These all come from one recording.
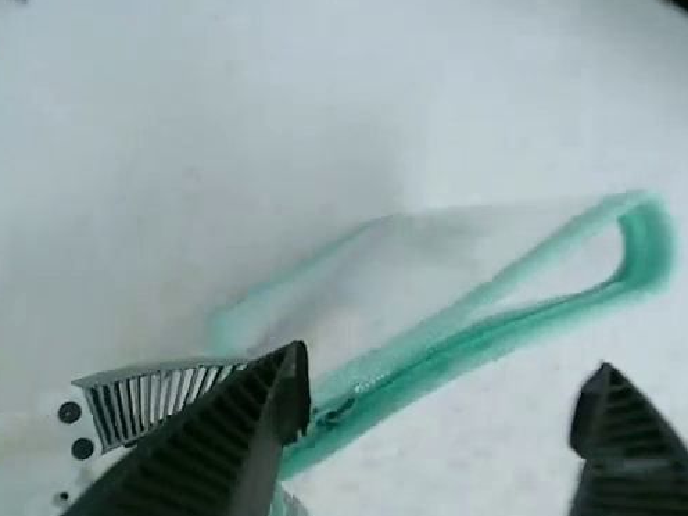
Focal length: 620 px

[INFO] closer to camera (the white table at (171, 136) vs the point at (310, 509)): the point at (310, 509)
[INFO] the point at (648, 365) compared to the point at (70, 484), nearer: the point at (70, 484)
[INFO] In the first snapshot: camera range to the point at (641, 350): 34.3 cm
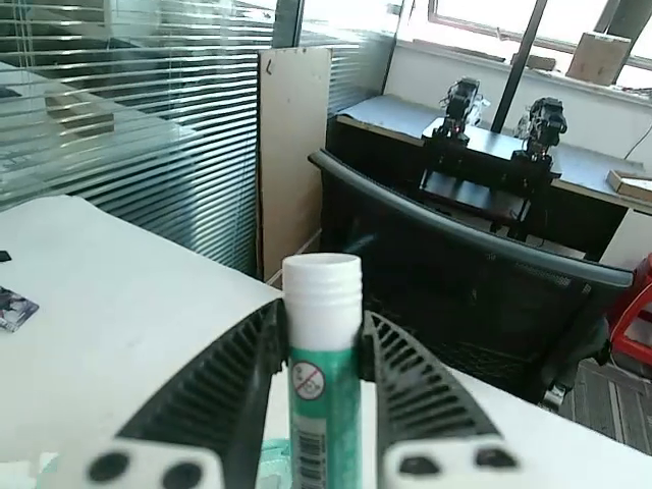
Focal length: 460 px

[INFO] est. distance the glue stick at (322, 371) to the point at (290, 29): 128.7 cm
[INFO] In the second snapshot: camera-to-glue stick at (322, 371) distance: 12.9 cm
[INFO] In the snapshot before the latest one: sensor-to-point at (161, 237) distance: 36.0 cm
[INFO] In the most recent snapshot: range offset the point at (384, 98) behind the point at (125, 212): 100.6 cm
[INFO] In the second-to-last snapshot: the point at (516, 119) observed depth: 37.9 cm
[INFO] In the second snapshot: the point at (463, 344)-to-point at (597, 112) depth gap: 108.2 cm
